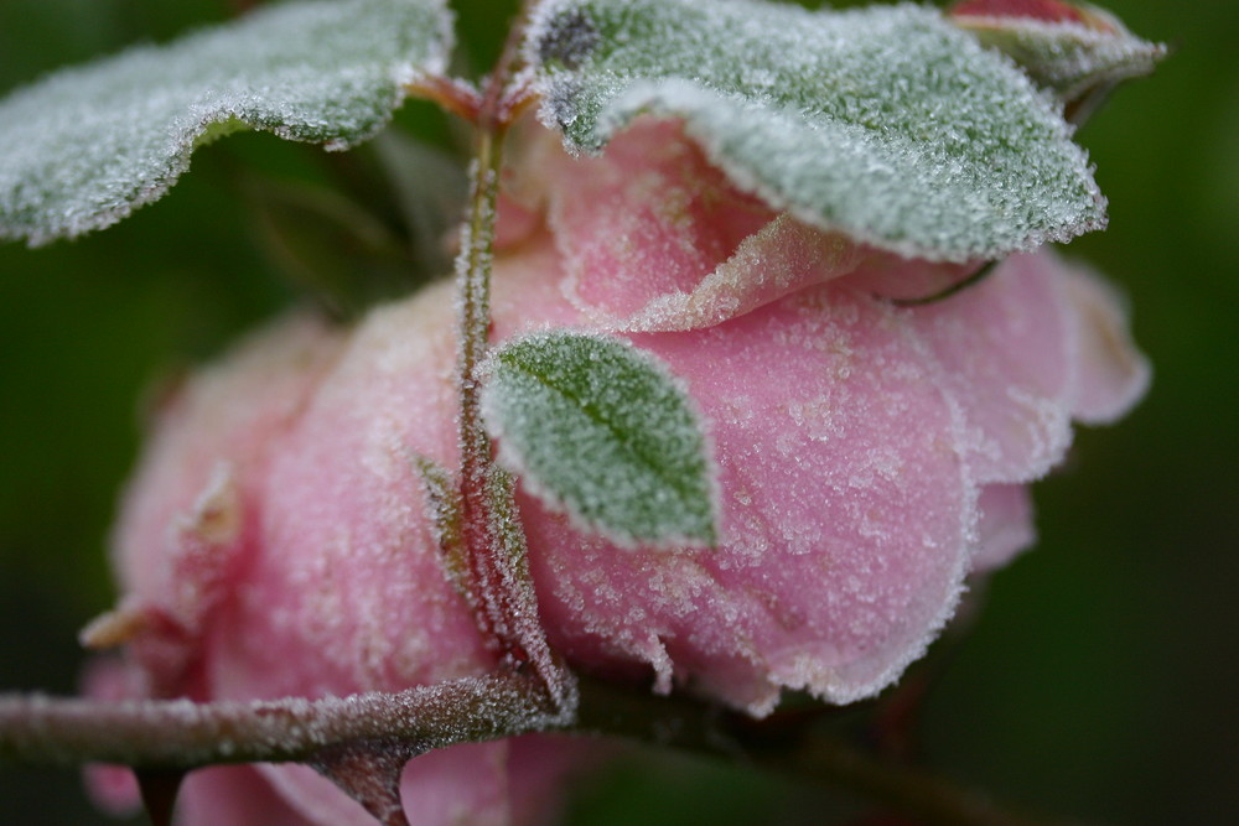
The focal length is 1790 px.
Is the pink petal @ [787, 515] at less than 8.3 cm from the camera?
no
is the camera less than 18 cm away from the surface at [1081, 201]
yes
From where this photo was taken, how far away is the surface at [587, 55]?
Estimated at 11.6 cm.
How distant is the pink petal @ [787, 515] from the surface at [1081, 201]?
About 2.6 cm, straight-line.
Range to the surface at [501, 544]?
About 10.8 cm from the camera.
